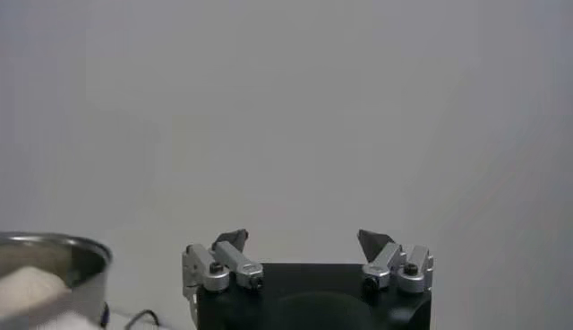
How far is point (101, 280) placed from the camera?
1.002 ft

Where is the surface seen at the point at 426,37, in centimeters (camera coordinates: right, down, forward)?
(21.6, -20.3, 45.9)

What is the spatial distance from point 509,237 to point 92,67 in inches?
34.82

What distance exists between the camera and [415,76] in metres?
0.466

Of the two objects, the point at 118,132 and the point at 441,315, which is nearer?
the point at 441,315

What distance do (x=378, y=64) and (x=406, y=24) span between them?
0.073m

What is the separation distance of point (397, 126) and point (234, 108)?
0.973ft

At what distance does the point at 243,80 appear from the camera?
1.808ft

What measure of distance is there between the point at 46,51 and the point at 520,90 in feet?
3.267

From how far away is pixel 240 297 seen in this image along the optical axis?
5.39 inches

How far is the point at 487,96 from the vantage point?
0.440 metres

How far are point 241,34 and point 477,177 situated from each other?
47.6 centimetres

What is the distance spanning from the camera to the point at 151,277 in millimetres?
609

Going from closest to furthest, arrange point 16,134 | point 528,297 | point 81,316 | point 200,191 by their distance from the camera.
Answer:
1. point 81,316
2. point 528,297
3. point 200,191
4. point 16,134

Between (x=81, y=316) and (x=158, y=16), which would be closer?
(x=81, y=316)

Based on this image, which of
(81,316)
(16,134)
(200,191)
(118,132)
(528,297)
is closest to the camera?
(81,316)

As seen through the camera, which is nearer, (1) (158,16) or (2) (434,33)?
(2) (434,33)

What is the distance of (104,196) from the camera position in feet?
2.160

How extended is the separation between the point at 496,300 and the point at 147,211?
2.130 ft

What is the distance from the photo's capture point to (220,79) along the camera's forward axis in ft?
1.855

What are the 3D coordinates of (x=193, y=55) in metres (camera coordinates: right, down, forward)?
(-0.193, -0.223, 0.586)

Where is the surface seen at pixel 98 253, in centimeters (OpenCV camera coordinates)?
(-24.6, 11.2, 37.4)

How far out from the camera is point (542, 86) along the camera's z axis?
0.421m
